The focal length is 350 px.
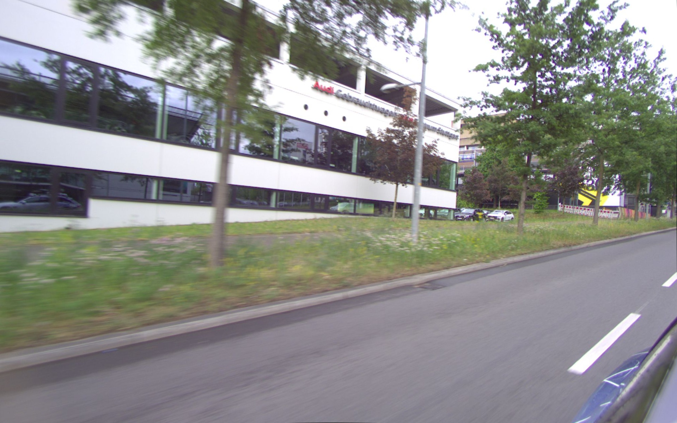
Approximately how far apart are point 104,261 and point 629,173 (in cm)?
3617

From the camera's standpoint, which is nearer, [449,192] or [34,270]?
[34,270]

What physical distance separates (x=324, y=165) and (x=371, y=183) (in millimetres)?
3766

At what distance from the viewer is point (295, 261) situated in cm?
718

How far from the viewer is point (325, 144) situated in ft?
78.4

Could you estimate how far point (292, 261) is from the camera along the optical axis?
6.99 meters

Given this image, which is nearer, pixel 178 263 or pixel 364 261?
pixel 178 263

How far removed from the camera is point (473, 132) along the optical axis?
1596 centimetres

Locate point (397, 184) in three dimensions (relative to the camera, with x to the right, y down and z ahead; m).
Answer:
(4.67, -1.63, 25.66)

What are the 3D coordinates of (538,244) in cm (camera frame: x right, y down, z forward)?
(716, 125, 1228)

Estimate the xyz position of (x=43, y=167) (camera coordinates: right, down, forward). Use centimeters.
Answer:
(-1055, -138, 1271)

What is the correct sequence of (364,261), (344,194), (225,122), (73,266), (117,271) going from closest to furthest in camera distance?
1. (73,266)
2. (117,271)
3. (225,122)
4. (364,261)
5. (344,194)

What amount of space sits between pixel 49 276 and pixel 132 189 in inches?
1163

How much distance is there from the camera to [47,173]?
12.8 meters

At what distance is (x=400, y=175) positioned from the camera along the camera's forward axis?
70.0 feet

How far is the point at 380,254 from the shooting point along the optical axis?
310 inches

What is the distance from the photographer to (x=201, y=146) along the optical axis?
16.4 meters

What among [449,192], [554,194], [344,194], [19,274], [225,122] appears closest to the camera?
[19,274]

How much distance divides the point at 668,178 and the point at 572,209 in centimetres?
1162

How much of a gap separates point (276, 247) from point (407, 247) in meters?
3.32

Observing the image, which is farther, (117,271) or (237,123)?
(237,123)

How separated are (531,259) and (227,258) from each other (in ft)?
29.4

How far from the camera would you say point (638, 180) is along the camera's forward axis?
3160cm
